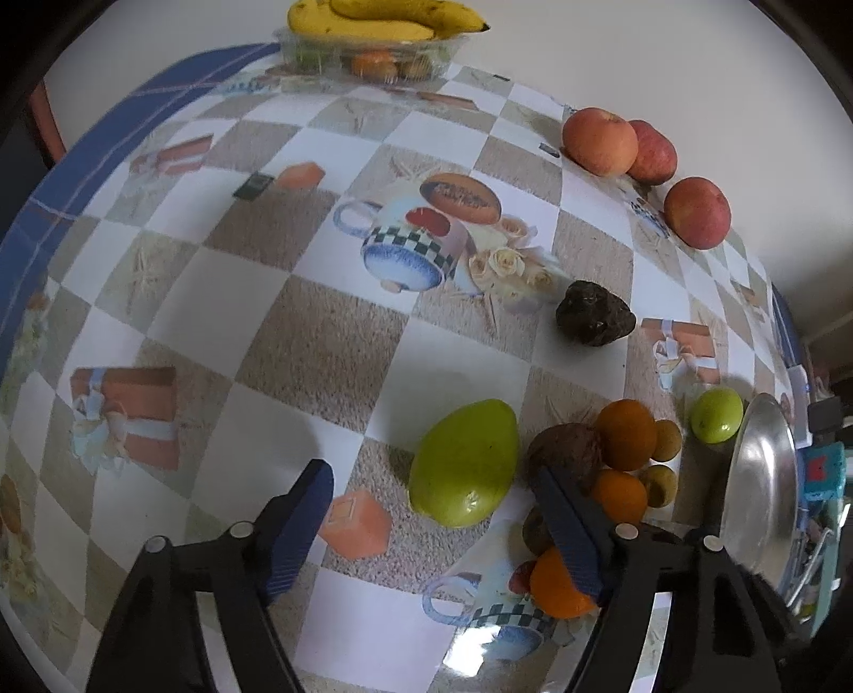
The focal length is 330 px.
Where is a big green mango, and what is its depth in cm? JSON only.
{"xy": [463, 461], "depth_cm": 10.8}
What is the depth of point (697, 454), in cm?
17.5
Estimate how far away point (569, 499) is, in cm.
8.5
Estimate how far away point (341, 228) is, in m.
0.163
